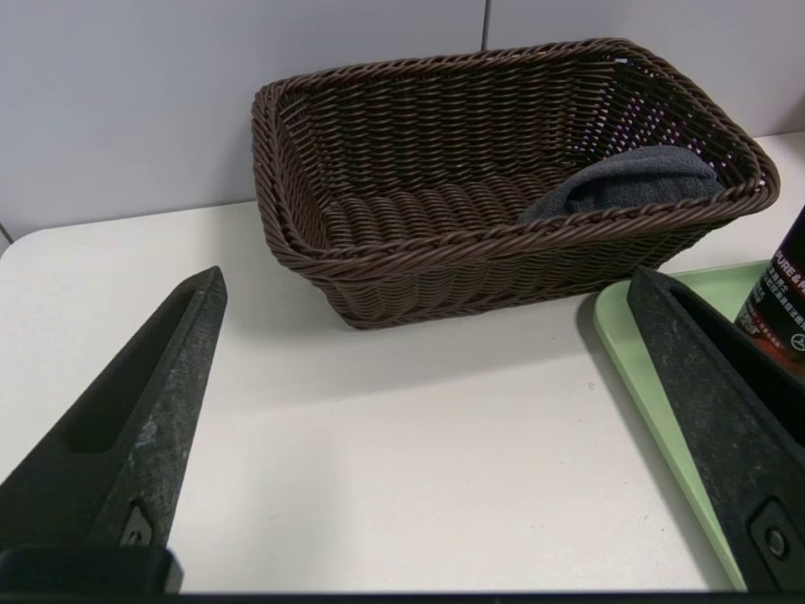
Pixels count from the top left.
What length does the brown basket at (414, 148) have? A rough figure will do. 30 cm.
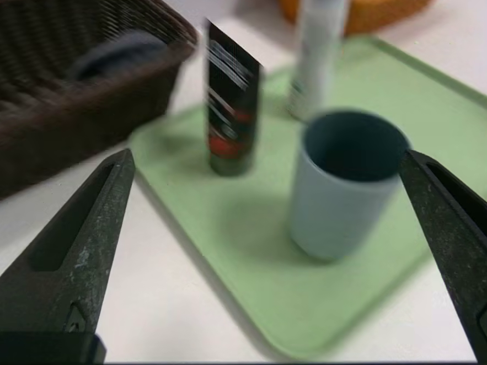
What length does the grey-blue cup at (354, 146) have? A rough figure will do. 12 cm.
